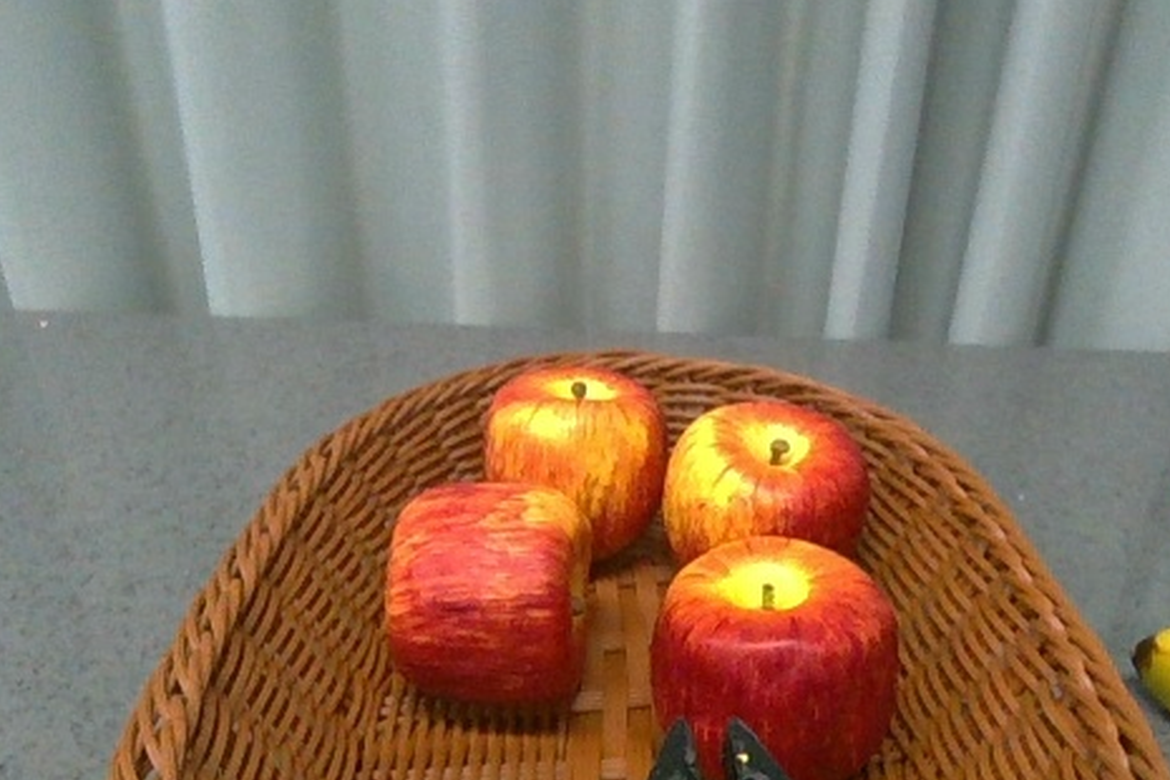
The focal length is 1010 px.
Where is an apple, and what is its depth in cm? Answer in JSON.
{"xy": [778, 632], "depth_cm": 25.1}
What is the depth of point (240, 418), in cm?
52.8
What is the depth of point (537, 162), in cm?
62.6
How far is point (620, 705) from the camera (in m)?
0.322
